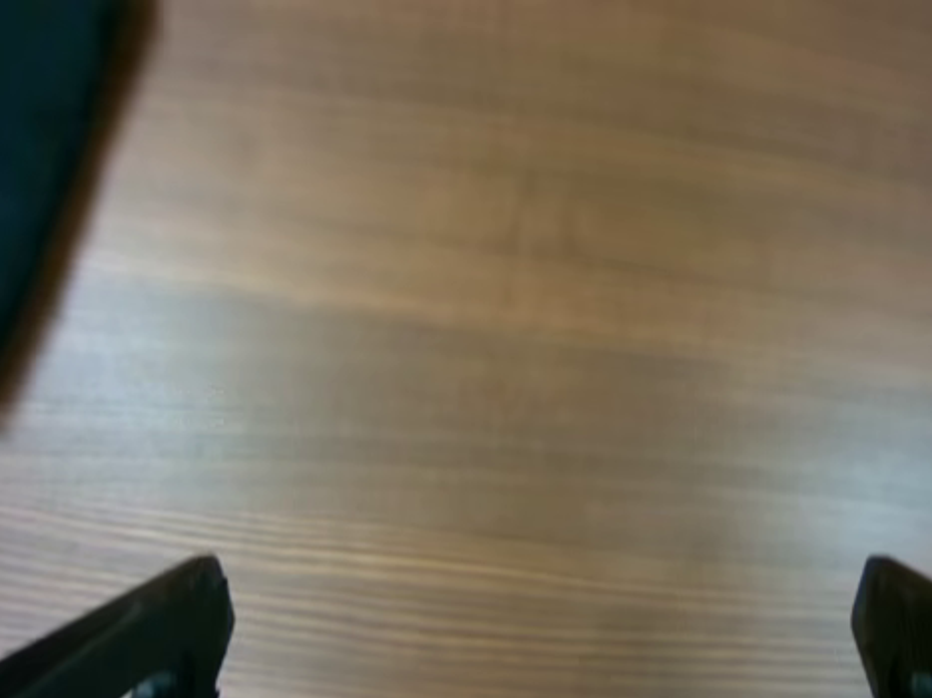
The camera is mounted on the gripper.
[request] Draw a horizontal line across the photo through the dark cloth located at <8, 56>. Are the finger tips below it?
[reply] Yes.
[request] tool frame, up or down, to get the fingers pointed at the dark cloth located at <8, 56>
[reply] The gripper should go up.
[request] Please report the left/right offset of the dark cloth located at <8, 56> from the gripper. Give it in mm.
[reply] Around 276 mm to the left.
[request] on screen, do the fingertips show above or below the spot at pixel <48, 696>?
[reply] The fingertips appear above the spot at pixel <48, 696> in the picture.
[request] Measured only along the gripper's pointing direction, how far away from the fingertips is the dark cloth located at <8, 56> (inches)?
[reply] Something like 11.5 in.
